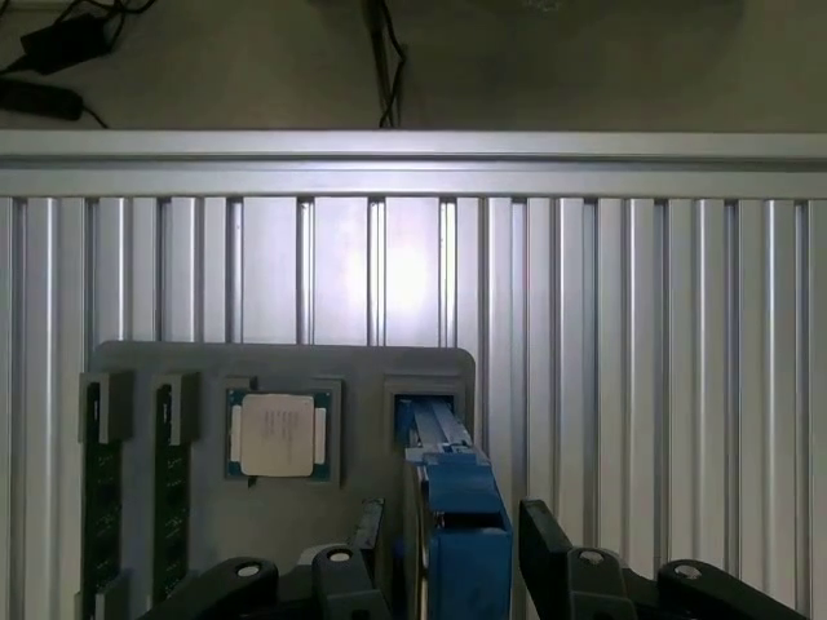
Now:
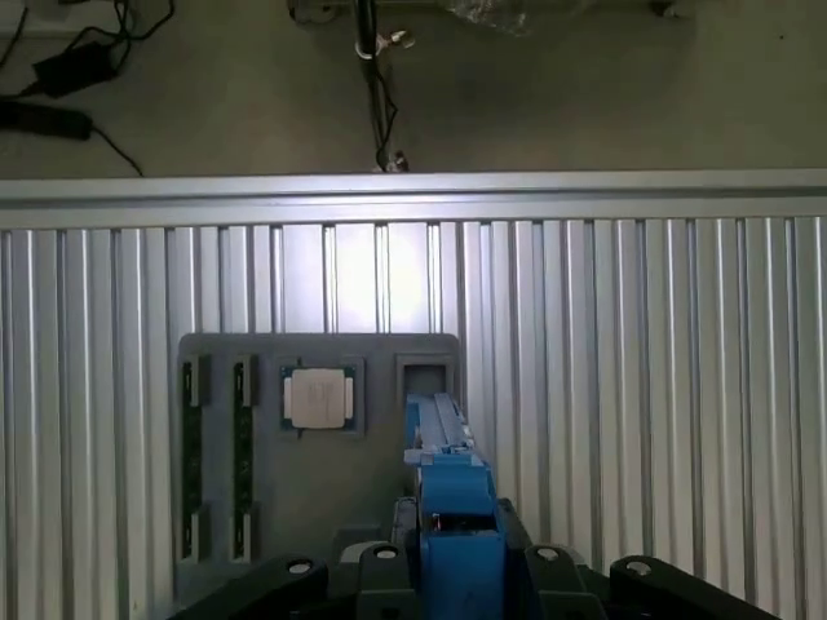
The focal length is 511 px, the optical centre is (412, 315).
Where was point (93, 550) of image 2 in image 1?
out of view
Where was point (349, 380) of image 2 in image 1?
[321, 411]
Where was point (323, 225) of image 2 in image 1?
[299, 199]
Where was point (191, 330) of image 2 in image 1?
[117, 336]
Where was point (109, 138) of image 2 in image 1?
[100, 119]
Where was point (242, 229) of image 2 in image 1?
[189, 202]
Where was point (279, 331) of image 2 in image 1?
[237, 340]
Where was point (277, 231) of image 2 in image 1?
[236, 206]
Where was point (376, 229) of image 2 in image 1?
[370, 205]
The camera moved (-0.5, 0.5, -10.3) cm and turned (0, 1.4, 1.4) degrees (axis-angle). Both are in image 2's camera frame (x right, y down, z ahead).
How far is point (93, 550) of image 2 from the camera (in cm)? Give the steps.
Same point in image 1: out of view, so can't triangulate
Estimated depth ≈ 37.3 cm
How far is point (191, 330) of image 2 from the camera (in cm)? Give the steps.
Same point in image 1: (117, 336)
Lens distortion: small
Without the rotation = (117, 336) rotated by (0, -1.4, -1.4) degrees = (101, 344)
Parallax in x = 101 - 191 = -90 px
Pixels from centre = 101 - 412 = -311 px
Depth = (focal length × move right - pixels from centre × move ahead) / parallax = (511 × (-0.5) - (-311) × (-10.3)) / (-90) = (-255.5 - 3203.3) / (-90) = -3458.8 / (-90) = 38.4 cm
